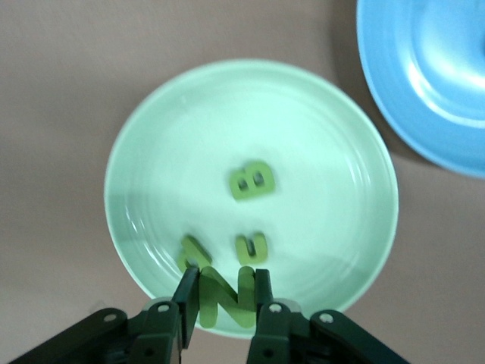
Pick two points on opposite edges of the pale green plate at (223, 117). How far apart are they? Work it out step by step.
Actual size: about 19.0 cm
Edges: (108, 166), (397, 202)
Size in pixels = sqrt((397 - 108)^2 + (202 - 166)^2) = 291 px
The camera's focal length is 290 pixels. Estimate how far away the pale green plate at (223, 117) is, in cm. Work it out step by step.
Depth = focal length * actual size / size in pixels = 290 * 19.0 / 291 = 18.9 cm
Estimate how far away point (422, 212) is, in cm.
21.5
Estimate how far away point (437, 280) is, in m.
0.23
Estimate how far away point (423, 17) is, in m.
0.18
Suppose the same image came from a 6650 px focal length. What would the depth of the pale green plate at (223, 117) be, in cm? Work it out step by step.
Depth = focal length * actual size / size in pixels = 6650 * 19.0 / 291 = 434.2 cm
